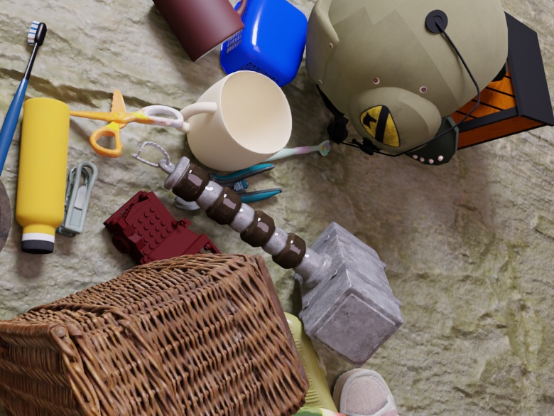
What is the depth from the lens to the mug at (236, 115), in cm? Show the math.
Edge pixels: (180, 112), (291, 112)
Real span parallel to the image plane: about 12.2 cm
Apparent span = 291 - 180 = 111 px
Focal length: about 650 px
Distance = focal length * real span / apparent span = 650 * 12.2 / 111 = 71.4 cm
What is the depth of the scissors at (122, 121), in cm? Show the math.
Edge pixels: (93, 150), (179, 111)
Real span parallel to the image plane: about 9.5 cm
Apparent span = sqrt((179 - 93)^2 + (150 - 111)^2) = 94 px
Distance = focal length * real span / apparent span = 650 * 9.5 / 94 = 65.7 cm
